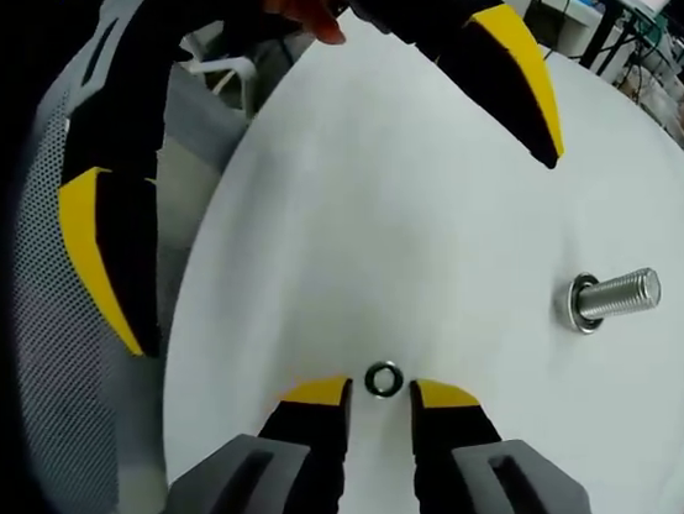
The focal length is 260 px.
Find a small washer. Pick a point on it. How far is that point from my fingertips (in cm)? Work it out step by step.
Where the fingertips would meet: pixel (378, 386), depth ≈ 12.5 cm
Small washer: pixel (385, 379), depth ≈ 12.3 cm
Forward = object depth - fingertip depth = 12.3 - 12.5 = -0.2 cm
Right of the fingertips ≈ 0.4 cm
Down from the fingertips ≈ -0.5 cm
Distance = sqrt(forward^2 + right^2 + down^2) = sqrt((-0.2)^2 + 0.4^2 + (-0.5)^2) = 0.7 cm
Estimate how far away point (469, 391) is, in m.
0.12
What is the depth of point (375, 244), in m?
0.14
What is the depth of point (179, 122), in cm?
12.7
